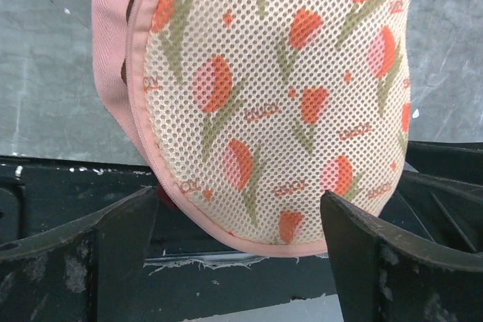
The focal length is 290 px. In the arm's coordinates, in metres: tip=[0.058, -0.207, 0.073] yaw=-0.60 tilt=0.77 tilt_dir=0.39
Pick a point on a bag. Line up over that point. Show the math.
Bag: at (253, 85)
Going straight down, the gripper lands at: (226, 186)
Gap right in the image ≈ 0.019 m
Gap up in the image ≈ 0.054 m
Image right, in the arm's axes = (cos(yaw), sin(yaw)) = (cos(-0.60), sin(-0.60)) = (0.825, -0.565)
Image up, in the arm's axes = (-sin(yaw), cos(yaw)) = (0.565, 0.825)
Move = gap right × image right + gap up × image up = 0.019 × (0.825, -0.565) + 0.054 × (0.565, 0.825) = (0.046, 0.034) m
Goal = tip + move = (0.058, -0.207) + (0.046, 0.034) = (0.104, -0.173) m
Length of the move = √(0.046² + 0.034²) = 0.057 m
Lined up before the move (within 0.02 m)? 0.057 ≥ 0.02, so no
